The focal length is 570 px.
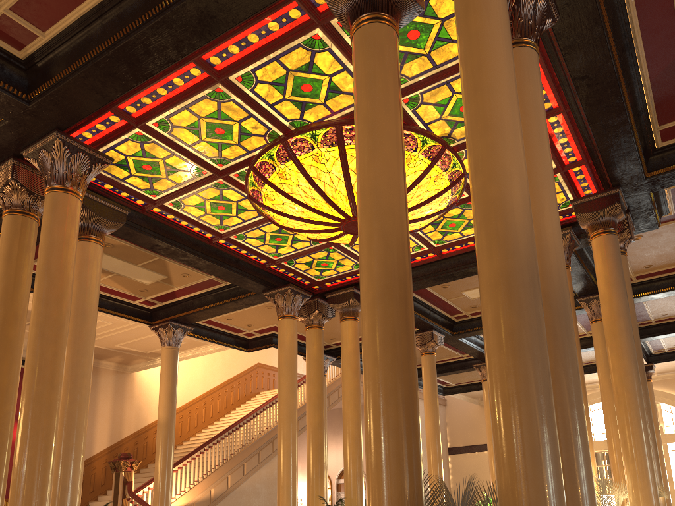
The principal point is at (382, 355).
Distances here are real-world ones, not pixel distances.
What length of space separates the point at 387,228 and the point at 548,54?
10.7 ft

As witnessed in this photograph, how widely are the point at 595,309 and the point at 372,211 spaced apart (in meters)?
9.17

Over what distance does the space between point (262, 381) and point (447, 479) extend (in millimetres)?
9901

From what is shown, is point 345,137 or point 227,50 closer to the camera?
point 227,50

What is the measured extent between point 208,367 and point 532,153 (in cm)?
1717

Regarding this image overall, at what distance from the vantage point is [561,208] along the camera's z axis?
8783 mm

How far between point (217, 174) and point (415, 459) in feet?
17.8

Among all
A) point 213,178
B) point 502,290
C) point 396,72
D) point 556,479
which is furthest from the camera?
point 213,178

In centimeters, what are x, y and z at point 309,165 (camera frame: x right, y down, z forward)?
(-90, -225, 679)

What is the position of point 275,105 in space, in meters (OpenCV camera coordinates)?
(-1.19, -2.70, 6.20)

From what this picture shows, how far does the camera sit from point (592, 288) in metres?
11.5

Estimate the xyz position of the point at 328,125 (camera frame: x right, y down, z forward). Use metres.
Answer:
(-0.64, -2.57, 6.41)

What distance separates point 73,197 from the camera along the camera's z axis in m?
6.14

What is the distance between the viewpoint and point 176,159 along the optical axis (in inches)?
278

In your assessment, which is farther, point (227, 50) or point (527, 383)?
point (227, 50)

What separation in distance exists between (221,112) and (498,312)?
4.62 meters

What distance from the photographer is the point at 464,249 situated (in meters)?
9.98

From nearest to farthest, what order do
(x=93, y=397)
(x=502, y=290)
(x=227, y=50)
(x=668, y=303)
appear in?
(x=502, y=290) → (x=227, y=50) → (x=668, y=303) → (x=93, y=397)

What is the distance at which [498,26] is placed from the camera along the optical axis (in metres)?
3.65

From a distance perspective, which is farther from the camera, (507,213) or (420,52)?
(420,52)

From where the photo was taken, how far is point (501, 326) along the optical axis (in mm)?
3165

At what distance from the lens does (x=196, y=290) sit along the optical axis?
11.3 meters

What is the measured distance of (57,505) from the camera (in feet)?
20.8
